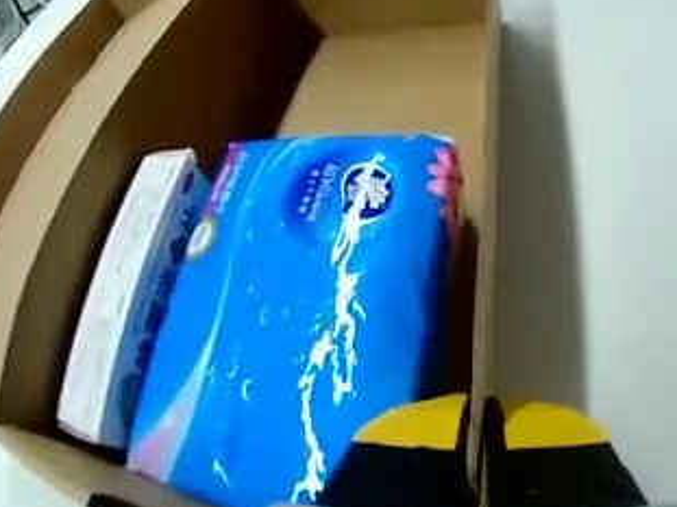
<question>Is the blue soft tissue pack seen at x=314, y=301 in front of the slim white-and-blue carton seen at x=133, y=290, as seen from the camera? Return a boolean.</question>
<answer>True</answer>
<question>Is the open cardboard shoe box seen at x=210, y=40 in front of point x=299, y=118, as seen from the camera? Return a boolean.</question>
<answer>True</answer>
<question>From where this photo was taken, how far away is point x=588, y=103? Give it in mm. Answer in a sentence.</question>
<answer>Relative to the camera, point x=588, y=103 sits at a depth of 206 millimeters.</answer>
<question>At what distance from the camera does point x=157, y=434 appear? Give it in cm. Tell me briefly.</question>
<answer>Measured from the camera, point x=157, y=434 is 13.3 centimeters away.</answer>
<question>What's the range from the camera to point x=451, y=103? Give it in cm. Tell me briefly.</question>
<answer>Point x=451, y=103 has a depth from the camera of 23.0 centimeters.</answer>
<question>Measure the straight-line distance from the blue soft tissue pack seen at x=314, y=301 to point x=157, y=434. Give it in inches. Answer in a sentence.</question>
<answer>The estimated distance from point x=157, y=434 to the blue soft tissue pack seen at x=314, y=301 is 2.8 inches.</answer>
